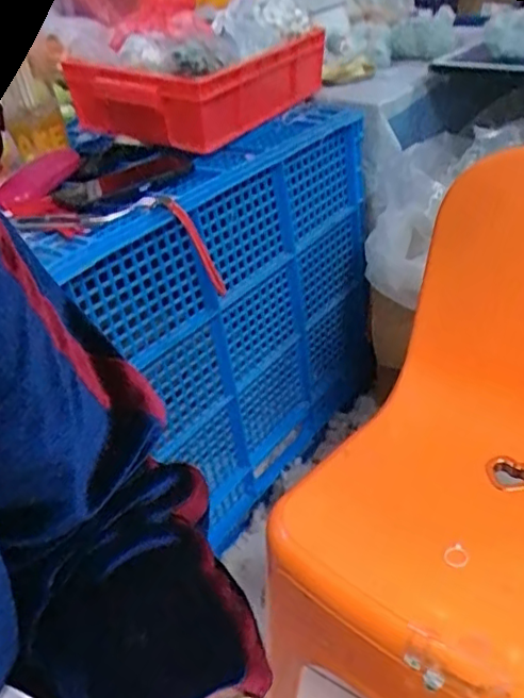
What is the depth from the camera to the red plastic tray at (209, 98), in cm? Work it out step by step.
Edge pixels: (76, 114), (320, 83)
Physical size across the line of sight ≈ 35.8 cm
Apparent size = sqrt((320 - 76)^2 + (114 - 83)^2) = 246 px
Focal length ≈ 630 px
Depth = focal length * physical size / apparent size = 630 * 35.8 / 246 = 91.7 cm
